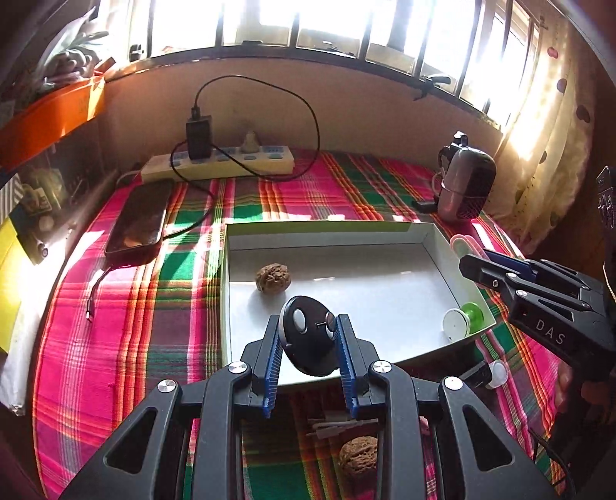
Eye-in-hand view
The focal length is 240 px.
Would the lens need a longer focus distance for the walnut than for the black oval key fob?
yes
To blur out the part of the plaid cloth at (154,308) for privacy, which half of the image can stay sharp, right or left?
right
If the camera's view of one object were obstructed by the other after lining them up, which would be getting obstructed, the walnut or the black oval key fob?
the walnut
